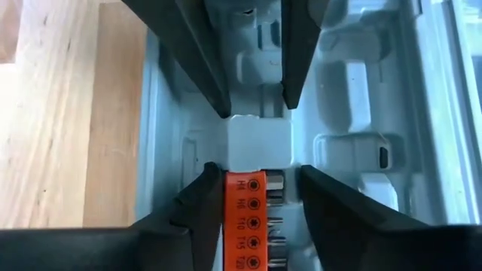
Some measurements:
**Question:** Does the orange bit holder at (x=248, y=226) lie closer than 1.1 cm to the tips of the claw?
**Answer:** no

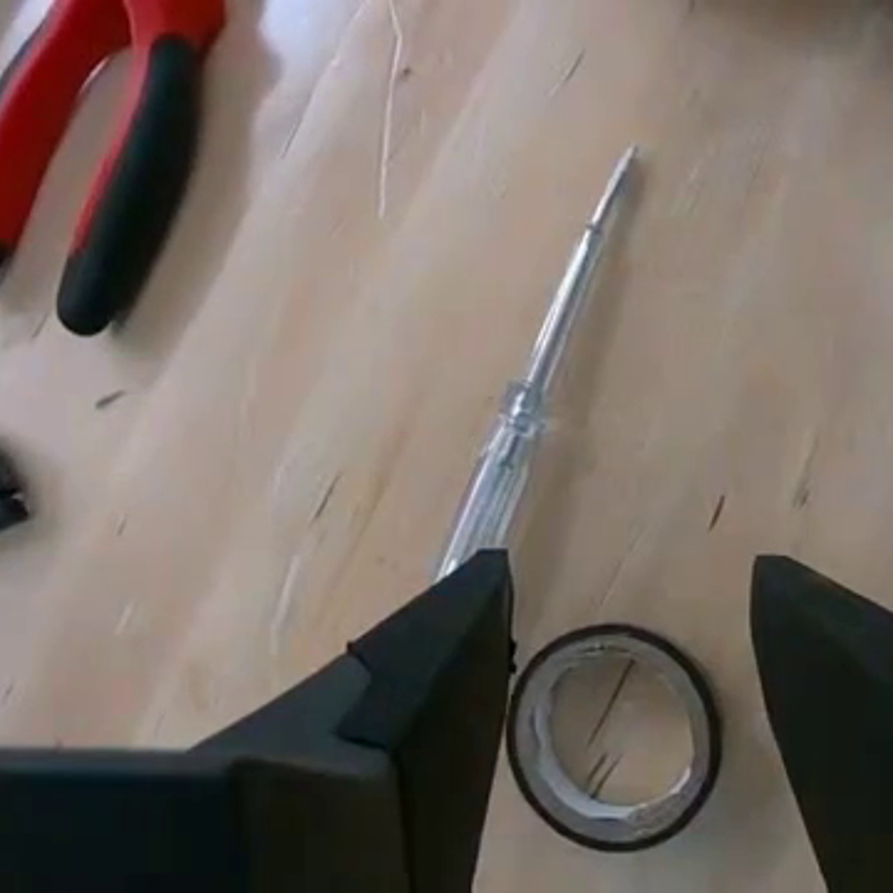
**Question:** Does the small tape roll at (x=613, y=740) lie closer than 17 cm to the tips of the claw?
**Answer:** yes

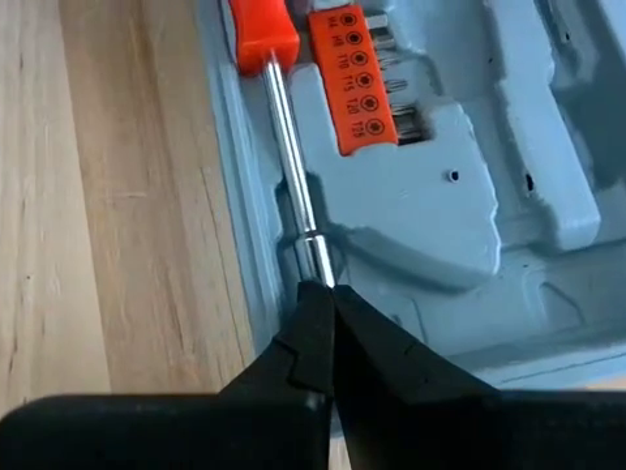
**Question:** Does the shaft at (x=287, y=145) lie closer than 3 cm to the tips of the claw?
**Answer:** no

